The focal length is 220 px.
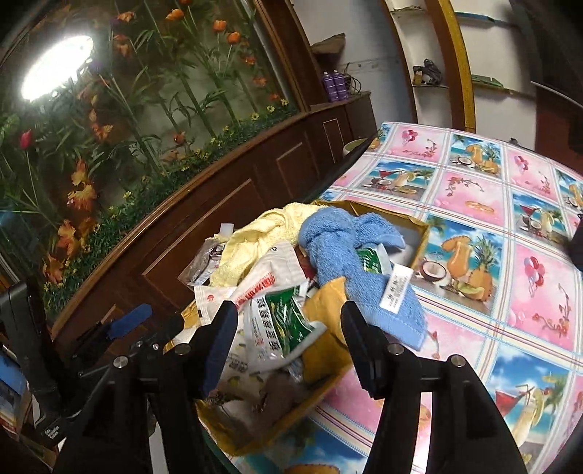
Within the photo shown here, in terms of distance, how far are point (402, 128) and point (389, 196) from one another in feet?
0.890

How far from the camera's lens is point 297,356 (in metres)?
0.161

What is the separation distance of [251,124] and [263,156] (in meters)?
0.189

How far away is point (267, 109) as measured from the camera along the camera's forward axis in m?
1.054

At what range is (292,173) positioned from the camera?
123.7 cm

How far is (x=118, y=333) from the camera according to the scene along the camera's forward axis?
16.1 cm

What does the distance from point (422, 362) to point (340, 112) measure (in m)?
1.474

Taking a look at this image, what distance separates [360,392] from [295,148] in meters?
1.247

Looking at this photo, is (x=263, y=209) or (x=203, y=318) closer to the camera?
(x=203, y=318)

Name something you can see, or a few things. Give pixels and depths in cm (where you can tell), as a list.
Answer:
- blue towel (349, 251): 19.4 cm
- yellow box (328, 383): 13.8 cm
- green-and-white packet (280, 328): 16.9 cm
- yellow towel (251, 241): 25.9 cm
- patterned tablecloth (491, 226)

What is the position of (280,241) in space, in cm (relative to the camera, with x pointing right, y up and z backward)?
(-0.9, 0.6, -24.9)

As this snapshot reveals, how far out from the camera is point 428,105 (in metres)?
1.022

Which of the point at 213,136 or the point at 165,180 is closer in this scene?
the point at 165,180

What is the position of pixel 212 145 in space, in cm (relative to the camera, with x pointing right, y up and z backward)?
(-35.2, 46.8, -91.5)

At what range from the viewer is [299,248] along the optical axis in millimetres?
265

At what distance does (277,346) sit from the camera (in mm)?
159

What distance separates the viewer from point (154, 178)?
2.590 ft
